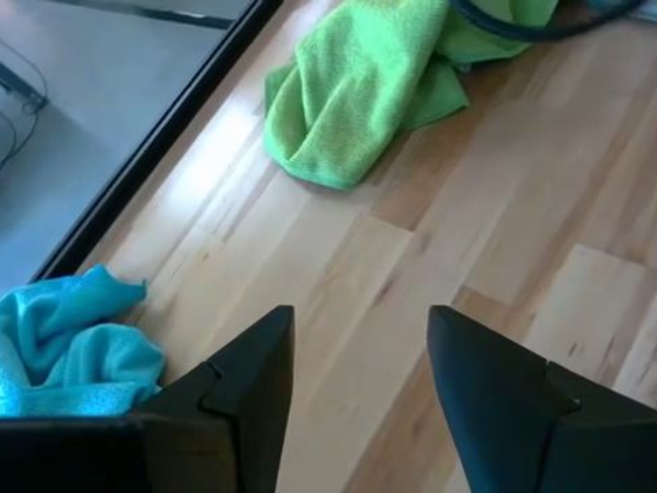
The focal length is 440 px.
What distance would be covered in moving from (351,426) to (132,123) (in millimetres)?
2305

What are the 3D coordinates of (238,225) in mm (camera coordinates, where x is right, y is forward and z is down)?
(-72, 355, -17)

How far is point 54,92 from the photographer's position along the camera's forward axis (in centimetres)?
267.8

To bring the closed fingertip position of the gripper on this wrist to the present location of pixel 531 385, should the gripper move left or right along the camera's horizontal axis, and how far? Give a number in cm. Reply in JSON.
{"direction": "right", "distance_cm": 2.1}

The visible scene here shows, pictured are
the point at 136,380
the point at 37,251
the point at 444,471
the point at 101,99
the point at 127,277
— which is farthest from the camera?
the point at 101,99

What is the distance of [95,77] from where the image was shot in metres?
2.57

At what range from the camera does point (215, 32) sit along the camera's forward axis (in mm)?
2293

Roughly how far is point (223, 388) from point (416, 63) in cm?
28.6

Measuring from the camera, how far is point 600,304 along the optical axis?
0.23 meters

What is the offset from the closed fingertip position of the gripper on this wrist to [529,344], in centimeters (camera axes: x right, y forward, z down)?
(9.6, 12.4, 3.2)

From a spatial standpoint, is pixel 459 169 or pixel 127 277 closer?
pixel 459 169

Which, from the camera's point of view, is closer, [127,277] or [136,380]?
[136,380]

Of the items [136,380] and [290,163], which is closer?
[136,380]

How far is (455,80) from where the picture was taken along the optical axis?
1.044ft

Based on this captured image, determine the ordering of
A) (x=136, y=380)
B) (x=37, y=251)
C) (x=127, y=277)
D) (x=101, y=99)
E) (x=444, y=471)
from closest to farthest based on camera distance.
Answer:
(x=444, y=471), (x=136, y=380), (x=127, y=277), (x=37, y=251), (x=101, y=99)

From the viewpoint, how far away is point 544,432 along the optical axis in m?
0.06

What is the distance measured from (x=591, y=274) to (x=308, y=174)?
0.20 meters

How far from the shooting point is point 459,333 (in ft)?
0.29

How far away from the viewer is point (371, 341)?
0.881ft

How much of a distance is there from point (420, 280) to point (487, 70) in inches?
6.73

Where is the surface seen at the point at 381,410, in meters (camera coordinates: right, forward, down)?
(0.030, 0.248, 0.092)

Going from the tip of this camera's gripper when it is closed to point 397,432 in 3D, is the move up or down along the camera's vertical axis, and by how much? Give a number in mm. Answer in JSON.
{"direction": "down", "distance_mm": 81}

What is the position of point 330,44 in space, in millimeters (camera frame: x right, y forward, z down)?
(1, 345, -157)

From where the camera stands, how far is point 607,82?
0.28 m

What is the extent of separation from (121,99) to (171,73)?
0.32m

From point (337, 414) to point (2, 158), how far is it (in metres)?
3.05

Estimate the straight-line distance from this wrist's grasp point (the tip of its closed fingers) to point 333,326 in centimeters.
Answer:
17.6
